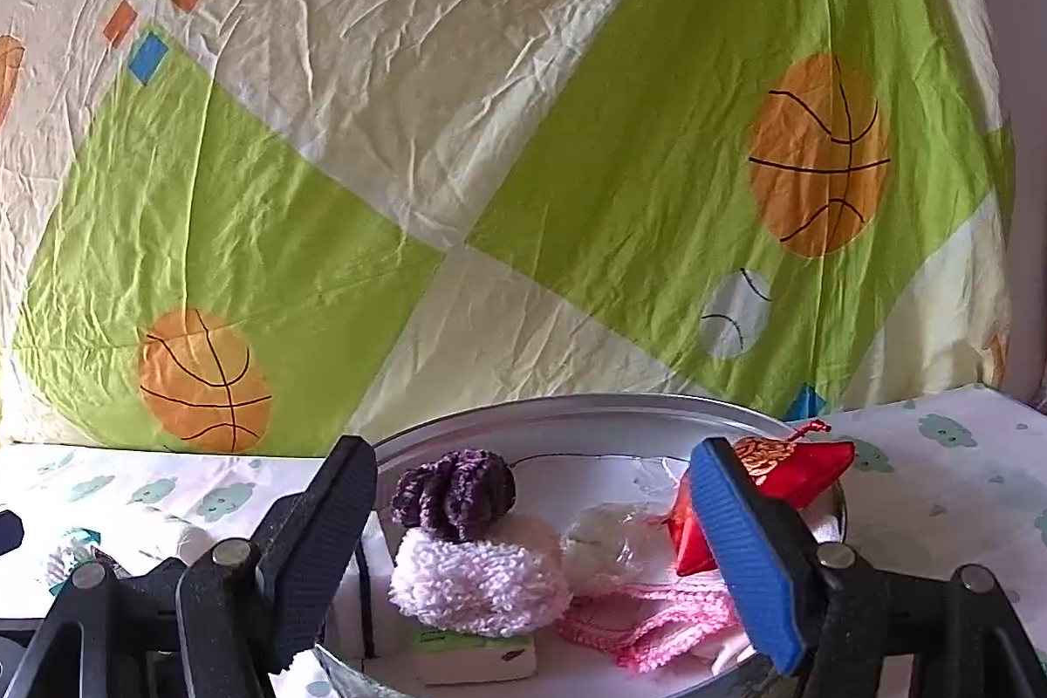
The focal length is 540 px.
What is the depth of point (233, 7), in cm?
34.2
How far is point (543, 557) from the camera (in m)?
0.20
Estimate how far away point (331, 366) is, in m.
0.42
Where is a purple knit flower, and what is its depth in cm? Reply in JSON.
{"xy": [454, 496], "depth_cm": 21.3}
